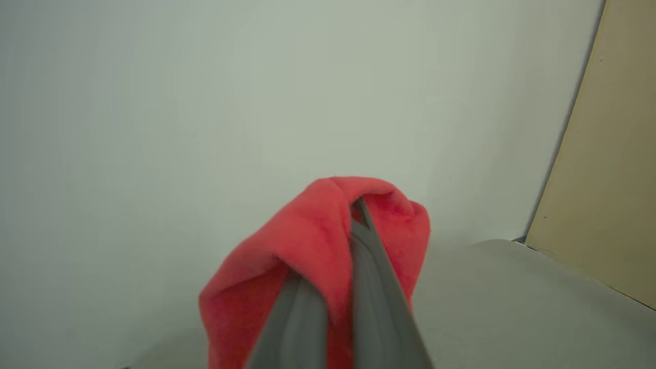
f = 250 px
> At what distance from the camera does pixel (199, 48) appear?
About 33.7 cm
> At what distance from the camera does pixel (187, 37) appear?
About 32.7 cm
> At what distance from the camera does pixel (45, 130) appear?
About 29.7 cm
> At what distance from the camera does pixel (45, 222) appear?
About 32.7 cm
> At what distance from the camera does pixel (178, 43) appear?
About 32.5 cm
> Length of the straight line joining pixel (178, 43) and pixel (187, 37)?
About 1.5 cm
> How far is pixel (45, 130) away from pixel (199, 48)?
About 21.7 cm
